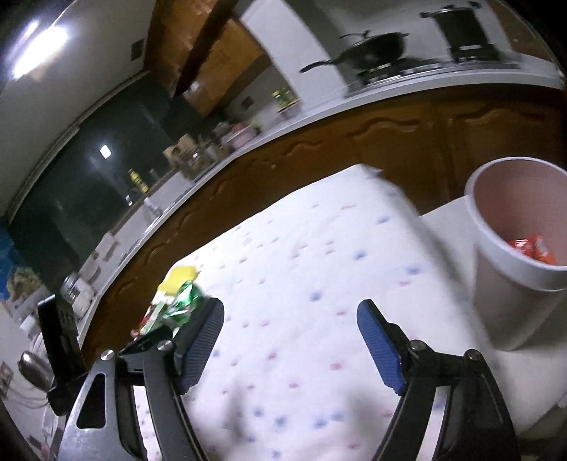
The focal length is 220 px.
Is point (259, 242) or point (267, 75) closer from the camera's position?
point (259, 242)

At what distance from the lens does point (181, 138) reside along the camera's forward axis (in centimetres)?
162.9

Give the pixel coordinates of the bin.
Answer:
(510,294)

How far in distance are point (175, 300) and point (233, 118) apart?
7.153 feet

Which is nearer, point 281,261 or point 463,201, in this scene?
point 281,261

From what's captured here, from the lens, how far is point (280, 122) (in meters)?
1.516

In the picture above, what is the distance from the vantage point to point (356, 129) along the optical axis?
2.369ft

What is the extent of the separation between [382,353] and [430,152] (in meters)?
0.748

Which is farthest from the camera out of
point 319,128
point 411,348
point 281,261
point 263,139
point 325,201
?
point 263,139

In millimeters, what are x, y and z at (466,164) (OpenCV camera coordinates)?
(582, -257, 497)

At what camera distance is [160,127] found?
167.3 centimetres

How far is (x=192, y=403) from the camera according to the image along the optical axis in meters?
0.212

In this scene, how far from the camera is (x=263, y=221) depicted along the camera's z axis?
0.507 metres

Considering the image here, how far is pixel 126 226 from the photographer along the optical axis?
1.523 m

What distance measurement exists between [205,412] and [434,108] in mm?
856

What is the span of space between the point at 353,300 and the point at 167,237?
1.406 meters

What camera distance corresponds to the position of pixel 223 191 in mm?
1495

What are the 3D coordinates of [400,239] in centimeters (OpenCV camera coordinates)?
(13.5, -0.4, 23.7)
